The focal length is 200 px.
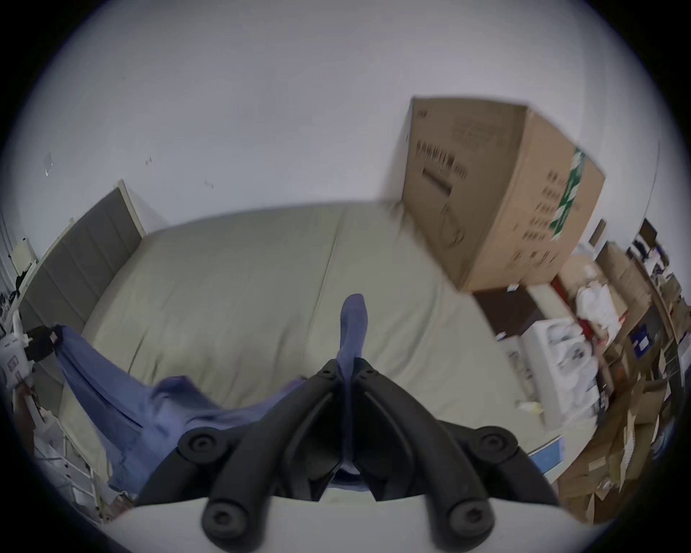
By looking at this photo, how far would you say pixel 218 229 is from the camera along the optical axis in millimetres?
764

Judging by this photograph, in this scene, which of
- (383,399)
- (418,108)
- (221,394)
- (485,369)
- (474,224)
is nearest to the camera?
(383,399)

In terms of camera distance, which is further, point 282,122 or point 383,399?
point 282,122

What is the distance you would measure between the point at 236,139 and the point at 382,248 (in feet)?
2.478

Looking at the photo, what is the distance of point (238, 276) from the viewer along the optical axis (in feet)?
1.834

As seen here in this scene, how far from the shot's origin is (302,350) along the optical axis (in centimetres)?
40.6

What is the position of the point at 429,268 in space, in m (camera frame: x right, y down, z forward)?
(0.258, -0.026, 0.594)

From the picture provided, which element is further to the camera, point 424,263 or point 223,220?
point 223,220

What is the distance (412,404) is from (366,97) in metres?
0.928

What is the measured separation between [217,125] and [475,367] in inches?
47.13

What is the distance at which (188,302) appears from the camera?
0.482 m

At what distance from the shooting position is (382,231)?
28.71 inches

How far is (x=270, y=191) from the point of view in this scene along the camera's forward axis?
851 mm

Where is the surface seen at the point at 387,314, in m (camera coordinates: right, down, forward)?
(0.099, 0.089, 0.474)

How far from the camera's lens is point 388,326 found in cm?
45.2

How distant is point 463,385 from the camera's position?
0.344 meters

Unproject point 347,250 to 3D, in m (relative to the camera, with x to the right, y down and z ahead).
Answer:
(0.007, -0.083, 0.644)

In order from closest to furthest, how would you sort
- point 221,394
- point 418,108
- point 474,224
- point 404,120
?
point 221,394, point 474,224, point 418,108, point 404,120

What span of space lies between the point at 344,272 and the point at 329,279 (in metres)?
0.050

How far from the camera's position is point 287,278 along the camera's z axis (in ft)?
1.822

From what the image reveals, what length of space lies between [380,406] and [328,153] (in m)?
0.905

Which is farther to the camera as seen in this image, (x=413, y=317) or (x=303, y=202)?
(x=303, y=202)

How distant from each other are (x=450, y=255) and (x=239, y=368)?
0.628 metres
